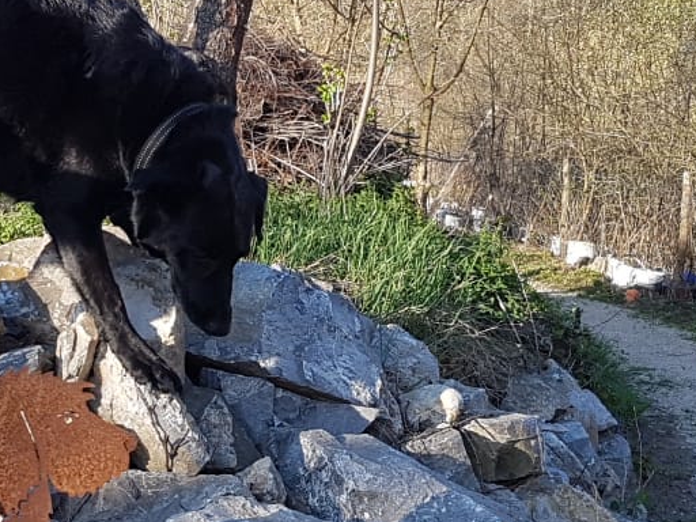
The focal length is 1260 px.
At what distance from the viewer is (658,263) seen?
49.7 feet

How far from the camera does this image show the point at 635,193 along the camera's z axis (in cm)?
1547

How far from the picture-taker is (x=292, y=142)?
1121cm

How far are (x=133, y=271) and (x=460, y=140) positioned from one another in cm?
1393

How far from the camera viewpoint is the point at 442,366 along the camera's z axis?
22.3 ft

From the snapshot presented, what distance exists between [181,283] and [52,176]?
54 centimetres

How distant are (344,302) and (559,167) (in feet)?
37.8

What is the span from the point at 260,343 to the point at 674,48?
11710 millimetres

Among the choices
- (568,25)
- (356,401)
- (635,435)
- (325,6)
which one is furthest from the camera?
(568,25)

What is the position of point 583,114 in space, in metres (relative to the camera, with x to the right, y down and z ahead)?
(3.04, -1.86, 16.28)

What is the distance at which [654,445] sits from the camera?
27.8 feet

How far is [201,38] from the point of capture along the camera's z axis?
7305 mm

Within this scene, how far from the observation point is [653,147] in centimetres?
1531

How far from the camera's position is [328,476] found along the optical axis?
14.2 feet

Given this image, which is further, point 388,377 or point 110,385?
point 388,377

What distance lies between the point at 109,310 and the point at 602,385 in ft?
17.3

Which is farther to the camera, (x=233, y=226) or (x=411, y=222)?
(x=411, y=222)

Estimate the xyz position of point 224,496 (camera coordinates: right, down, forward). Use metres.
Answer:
(-0.38, 0.73, 3.88)

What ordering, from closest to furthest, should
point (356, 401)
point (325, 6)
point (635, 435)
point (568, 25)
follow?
point (356, 401) → point (635, 435) → point (325, 6) → point (568, 25)

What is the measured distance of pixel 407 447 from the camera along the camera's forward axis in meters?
5.11

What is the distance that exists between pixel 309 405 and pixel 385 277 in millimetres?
1729

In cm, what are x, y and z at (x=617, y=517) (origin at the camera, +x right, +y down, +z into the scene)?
(138, 131, 631)

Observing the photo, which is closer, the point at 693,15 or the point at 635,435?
the point at 635,435
